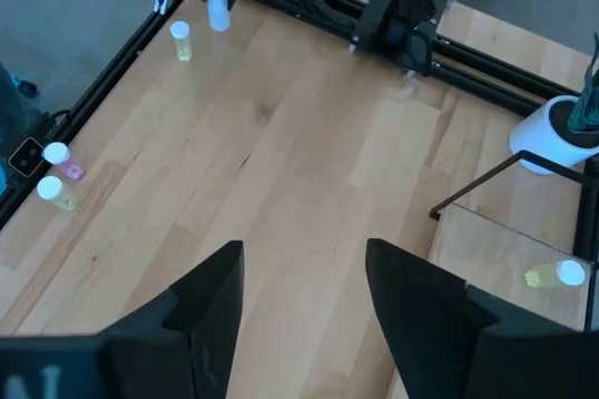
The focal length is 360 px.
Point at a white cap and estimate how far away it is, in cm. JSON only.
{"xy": [570, 270], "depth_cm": 38.5}
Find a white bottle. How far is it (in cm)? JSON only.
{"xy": [221, 21], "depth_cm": 58.9}
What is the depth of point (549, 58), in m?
0.637
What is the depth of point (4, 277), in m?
0.434
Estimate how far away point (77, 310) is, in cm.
42.7
